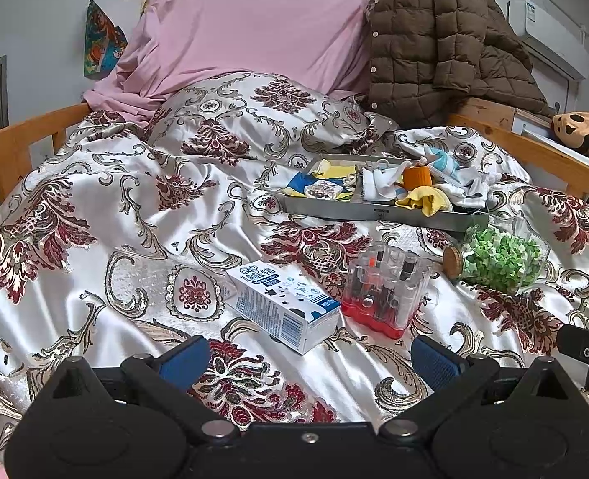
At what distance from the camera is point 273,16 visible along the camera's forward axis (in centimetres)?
100.5

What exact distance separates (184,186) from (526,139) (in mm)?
782

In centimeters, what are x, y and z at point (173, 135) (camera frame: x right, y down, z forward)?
(-29.2, -25.5, 69.0)

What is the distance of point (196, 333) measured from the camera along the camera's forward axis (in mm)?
266

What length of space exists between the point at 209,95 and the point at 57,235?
0.69m

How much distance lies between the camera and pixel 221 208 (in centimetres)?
49.3

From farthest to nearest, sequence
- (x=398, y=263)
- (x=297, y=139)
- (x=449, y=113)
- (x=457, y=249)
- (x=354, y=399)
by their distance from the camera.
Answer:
(x=449, y=113) → (x=297, y=139) → (x=457, y=249) → (x=398, y=263) → (x=354, y=399)

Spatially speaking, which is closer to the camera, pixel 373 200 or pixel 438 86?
pixel 373 200

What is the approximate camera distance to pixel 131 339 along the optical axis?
0.692ft

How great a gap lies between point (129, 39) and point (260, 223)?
1.03 metres

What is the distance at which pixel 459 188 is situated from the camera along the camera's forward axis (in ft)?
1.62

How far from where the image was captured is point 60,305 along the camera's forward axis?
0.20m

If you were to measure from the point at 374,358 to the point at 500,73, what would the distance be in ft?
3.38

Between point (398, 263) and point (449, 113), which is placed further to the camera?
point (449, 113)

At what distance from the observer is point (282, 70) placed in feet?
3.56

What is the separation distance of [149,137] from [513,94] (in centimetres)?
111.5

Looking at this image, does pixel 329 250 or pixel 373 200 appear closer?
pixel 329 250

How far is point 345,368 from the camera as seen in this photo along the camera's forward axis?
0.26 metres

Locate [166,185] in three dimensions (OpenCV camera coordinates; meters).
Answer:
(-0.216, -0.094, 0.495)

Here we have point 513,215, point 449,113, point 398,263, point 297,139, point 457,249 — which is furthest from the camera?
point 449,113

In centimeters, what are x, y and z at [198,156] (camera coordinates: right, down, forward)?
(-21.1, -18.4, 65.4)

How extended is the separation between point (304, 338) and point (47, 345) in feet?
0.72

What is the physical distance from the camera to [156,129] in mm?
735
